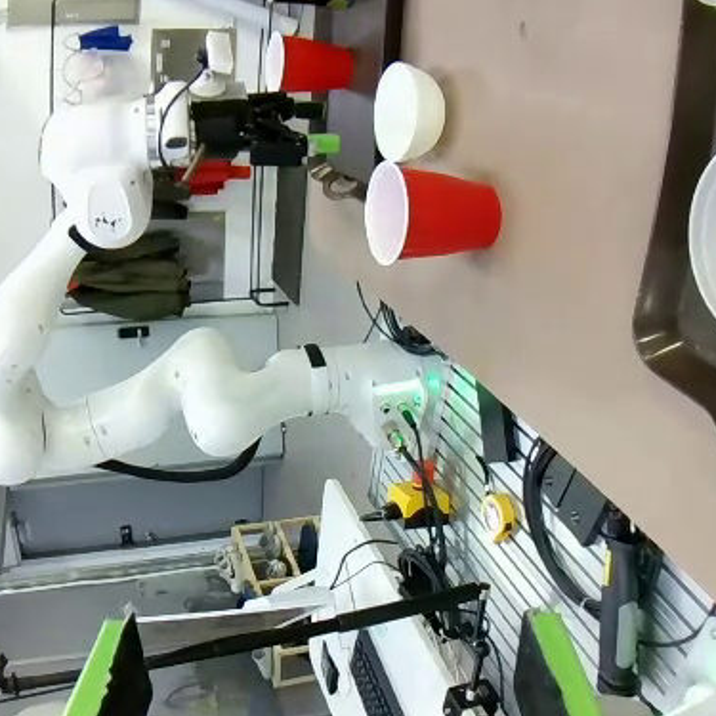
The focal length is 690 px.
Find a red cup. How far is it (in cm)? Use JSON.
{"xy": [422, 214], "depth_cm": 58.3}
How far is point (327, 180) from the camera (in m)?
0.99
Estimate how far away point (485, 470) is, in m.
0.97
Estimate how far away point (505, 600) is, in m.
0.96
